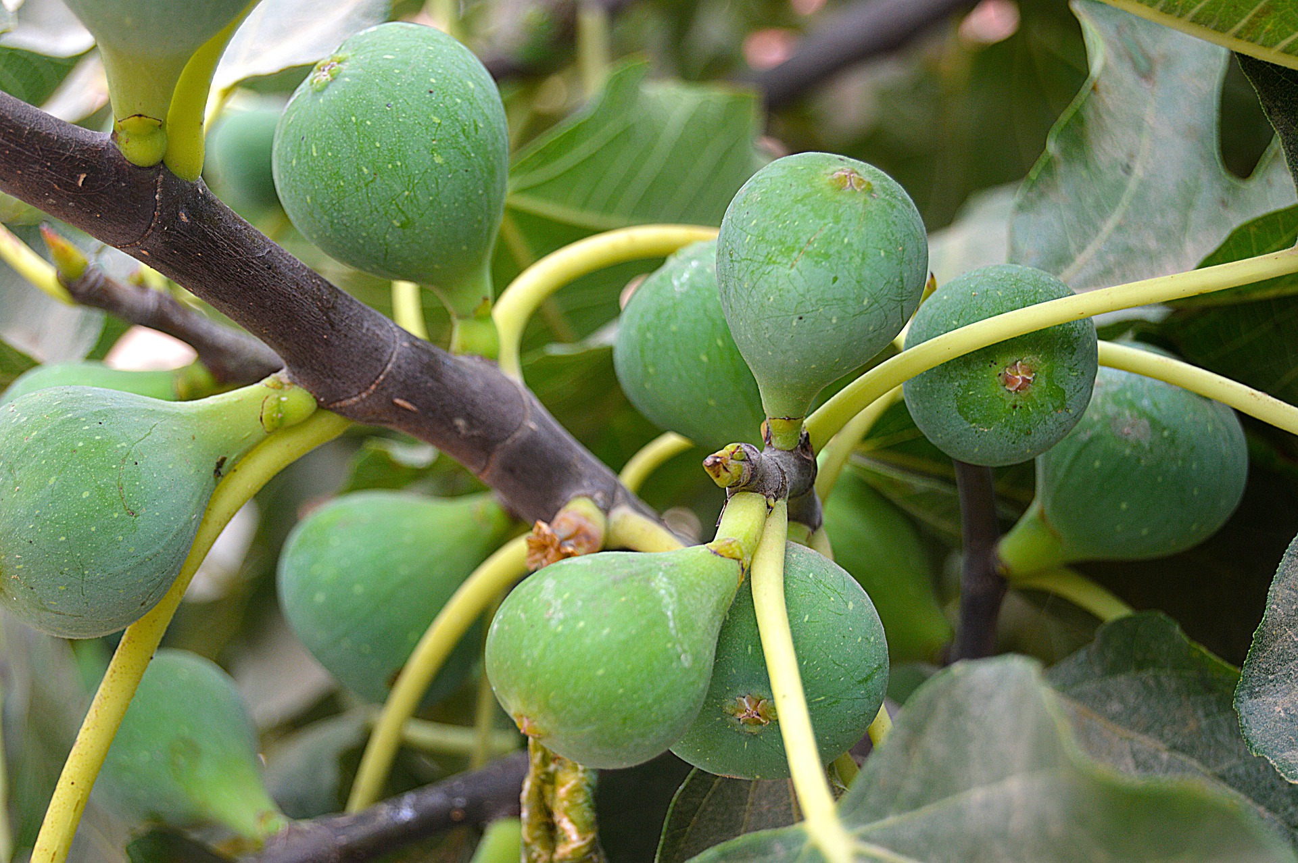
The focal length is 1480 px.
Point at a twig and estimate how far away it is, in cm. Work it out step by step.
Location: (178, 324)
Edge pixels: (64, 282), (276, 370)
Size in the image = √((276 - 64)² + (370 - 282)²) = 230 px
Real size ≈ 4.8 cm
Depth = focal length · real size / size in the image = 1480 · 4.8 / 230 = 30.9 cm
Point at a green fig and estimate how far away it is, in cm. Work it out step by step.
Location: (815, 276)
Edge pixels: (774, 441), (846, 159)
Size in the image = √((846 - 774)² + (441 - 159)²) = 291 px
Real size ≈ 4.4 cm
Depth = focal length · real size / size in the image = 1480 · 4.4 / 291 = 22.4 cm
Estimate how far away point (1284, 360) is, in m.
0.301
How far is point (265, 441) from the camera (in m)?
0.251
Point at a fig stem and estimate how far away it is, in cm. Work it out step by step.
Location: (433, 662)
Edge pixels: (347, 810), (523, 535)
Size in the image = √((523 - 347)² + (810 - 535)²) = 326 px
Real size ≈ 6.6 cm
Depth = focal length · real size / size in the image = 1480 · 6.6 / 326 = 30.0 cm
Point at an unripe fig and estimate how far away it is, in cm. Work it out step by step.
Location: (399, 160)
Edge pixels: (357, 35), (458, 313)
Size in the image = √((458 - 357)² + (313 - 35)²) = 296 px
Real size ≈ 4.9 cm
Depth = focal length · real size / size in the image = 1480 · 4.9 / 296 = 24.5 cm
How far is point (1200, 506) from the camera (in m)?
0.276
